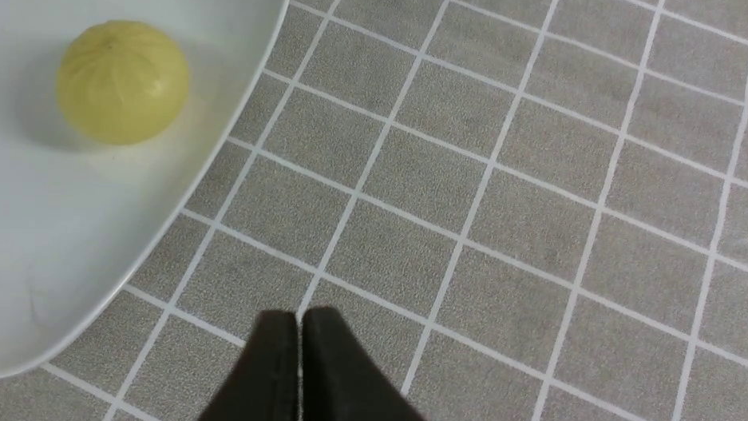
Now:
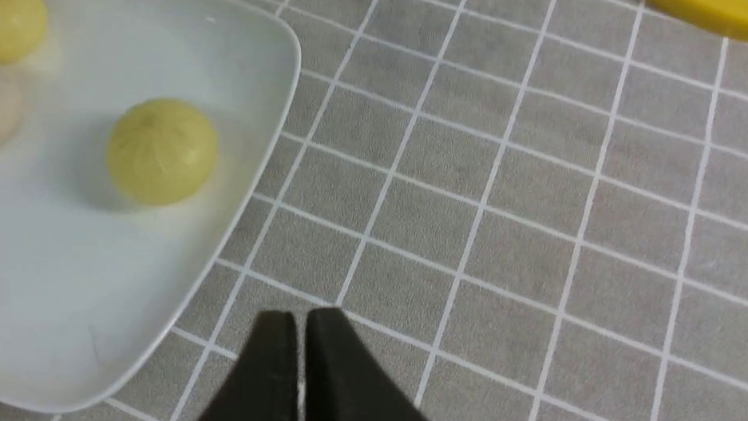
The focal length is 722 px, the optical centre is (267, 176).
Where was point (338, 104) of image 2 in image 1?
[331, 41]
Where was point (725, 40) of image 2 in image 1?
out of view
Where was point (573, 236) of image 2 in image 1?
[593, 202]
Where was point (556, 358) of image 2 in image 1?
[570, 339]
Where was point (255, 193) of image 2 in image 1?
[231, 137]
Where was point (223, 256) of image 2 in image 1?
[190, 206]
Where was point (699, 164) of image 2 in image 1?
[737, 128]
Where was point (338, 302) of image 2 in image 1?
[322, 265]
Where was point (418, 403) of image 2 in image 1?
[409, 383]
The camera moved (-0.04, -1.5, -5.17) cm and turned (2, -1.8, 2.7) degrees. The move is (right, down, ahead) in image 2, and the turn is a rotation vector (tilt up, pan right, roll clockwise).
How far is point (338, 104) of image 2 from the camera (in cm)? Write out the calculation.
Same point in image 1: (331, 41)
Lens distortion: small
Without the rotation = (331, 41) rotated by (-2, 1.8, -2.7) degrees = (348, 63)
Parallax in y = 63 - 104 = -41 px
Pixels from centre = 63 - 176 = -113 px
Depth = (focal length · move down - pixels from centre · move ahead) / parallax = (722 · (-1.5) - (-113) · (-5.17)) / (-41) = (-1083 - 584.21) / (-41) = -1667.21 / (-41) = 40.7 cm
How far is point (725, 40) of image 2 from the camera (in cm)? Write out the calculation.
Same point in image 1: out of view, so can't triangulate
Depth ≈ 42.2 cm
